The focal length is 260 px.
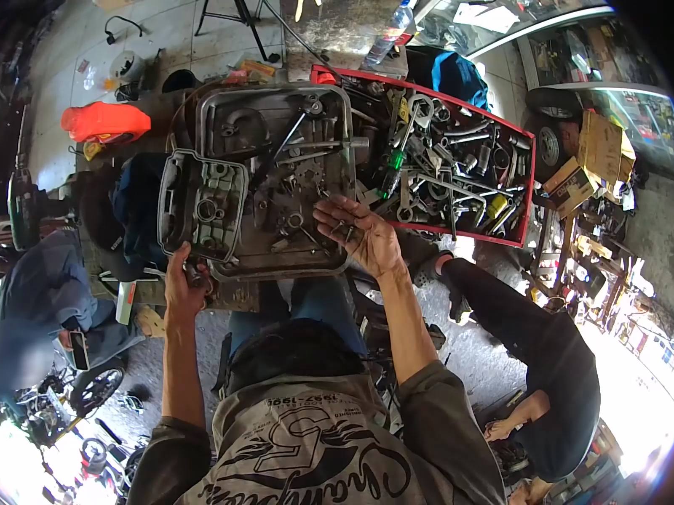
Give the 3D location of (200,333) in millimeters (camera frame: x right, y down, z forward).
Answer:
(-803, 479, 1330)

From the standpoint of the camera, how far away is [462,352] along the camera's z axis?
5.338ft

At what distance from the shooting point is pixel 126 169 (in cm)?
32.2

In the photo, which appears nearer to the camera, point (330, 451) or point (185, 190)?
point (330, 451)

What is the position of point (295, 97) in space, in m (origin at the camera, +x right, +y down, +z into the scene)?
(-0.076, -0.321, 0.460)

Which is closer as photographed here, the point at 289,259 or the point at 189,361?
the point at 189,361

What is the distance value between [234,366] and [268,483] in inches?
10.86

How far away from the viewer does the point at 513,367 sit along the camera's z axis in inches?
71.36

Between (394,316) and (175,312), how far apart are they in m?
0.354

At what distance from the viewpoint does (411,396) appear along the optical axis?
357 mm

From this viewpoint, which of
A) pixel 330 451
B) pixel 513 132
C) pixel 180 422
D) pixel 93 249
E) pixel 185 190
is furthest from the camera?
pixel 513 132

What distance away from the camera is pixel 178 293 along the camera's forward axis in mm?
348

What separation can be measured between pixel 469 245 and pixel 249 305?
49.83 inches

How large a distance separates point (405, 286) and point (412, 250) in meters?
0.881

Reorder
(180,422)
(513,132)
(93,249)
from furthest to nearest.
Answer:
(513,132) → (93,249) → (180,422)

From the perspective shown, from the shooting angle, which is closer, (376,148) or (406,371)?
(406,371)

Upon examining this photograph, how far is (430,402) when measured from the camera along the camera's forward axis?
30.7cm

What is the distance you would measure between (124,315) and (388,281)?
0.627 meters

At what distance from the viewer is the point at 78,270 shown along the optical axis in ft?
1.923

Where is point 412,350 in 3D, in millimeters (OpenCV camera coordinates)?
(123, 153, 378)

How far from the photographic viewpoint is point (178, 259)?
0.352 metres

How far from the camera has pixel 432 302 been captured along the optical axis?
1439 mm

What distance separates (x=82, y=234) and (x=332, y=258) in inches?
25.74
